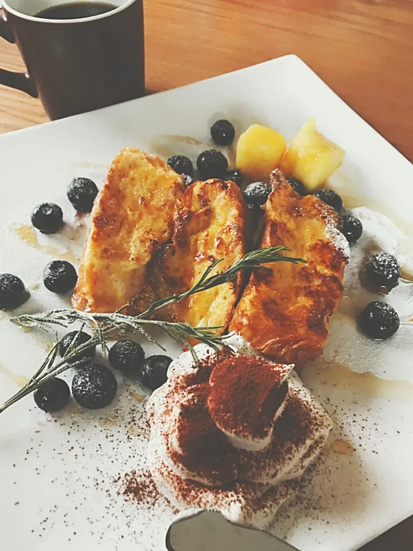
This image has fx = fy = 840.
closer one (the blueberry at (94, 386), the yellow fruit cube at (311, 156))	blueberry
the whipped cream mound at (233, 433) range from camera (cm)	24.9
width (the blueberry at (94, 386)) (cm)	1.5
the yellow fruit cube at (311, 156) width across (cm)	2.3
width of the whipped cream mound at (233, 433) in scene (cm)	5.1
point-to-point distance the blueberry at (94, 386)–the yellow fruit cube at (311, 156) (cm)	12.9
